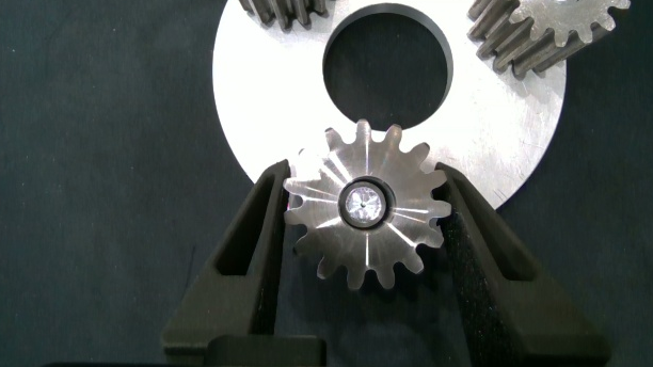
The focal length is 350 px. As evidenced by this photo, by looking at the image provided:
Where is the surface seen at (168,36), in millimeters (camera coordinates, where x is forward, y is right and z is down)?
(148, -67, -63)

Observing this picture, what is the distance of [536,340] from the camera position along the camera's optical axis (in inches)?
2.56

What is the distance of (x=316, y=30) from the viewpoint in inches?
5.58

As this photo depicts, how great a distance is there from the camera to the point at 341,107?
0.14 meters

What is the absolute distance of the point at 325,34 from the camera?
0.464 feet

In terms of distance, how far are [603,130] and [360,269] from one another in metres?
0.12

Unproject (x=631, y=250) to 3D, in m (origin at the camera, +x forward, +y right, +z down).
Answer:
(0.138, 0.124, 0.027)

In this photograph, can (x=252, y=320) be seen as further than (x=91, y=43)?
No

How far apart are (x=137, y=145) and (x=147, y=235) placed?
0.124 ft

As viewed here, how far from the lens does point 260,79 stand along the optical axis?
14.3 cm

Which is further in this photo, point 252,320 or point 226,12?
point 226,12

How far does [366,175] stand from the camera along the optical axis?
0.327 feet

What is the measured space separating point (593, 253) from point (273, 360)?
0.14 metres

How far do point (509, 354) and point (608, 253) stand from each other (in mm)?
106

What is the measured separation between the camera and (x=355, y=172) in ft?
0.33

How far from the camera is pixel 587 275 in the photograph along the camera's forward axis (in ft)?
0.45

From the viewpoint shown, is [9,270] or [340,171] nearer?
[340,171]
